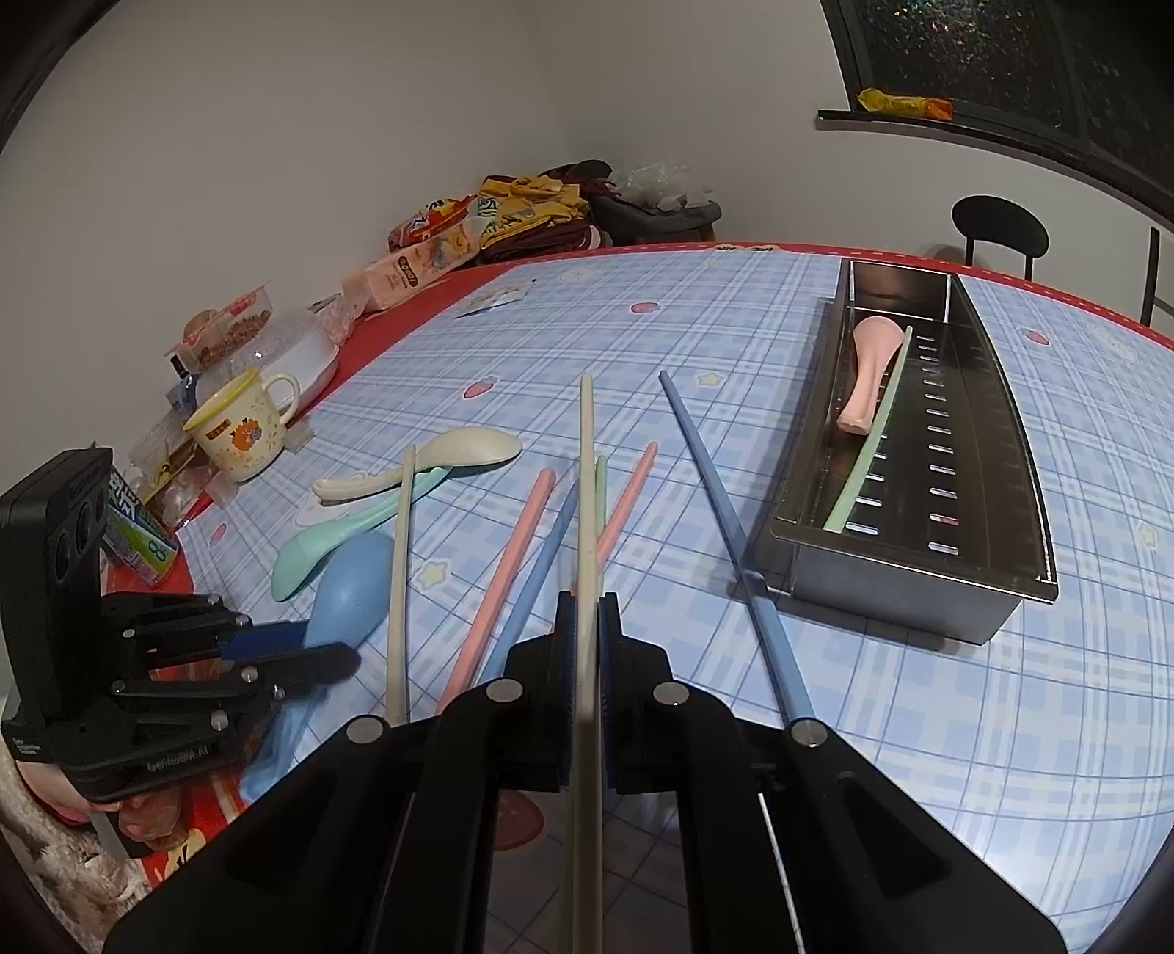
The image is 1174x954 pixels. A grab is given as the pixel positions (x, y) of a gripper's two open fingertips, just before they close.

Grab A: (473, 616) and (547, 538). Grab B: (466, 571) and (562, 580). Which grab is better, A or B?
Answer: B

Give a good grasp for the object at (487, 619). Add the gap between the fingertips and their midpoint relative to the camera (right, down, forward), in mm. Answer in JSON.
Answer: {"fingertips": [[475, 558], [559, 575]], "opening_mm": 43, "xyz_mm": [-29, 34, 190]}

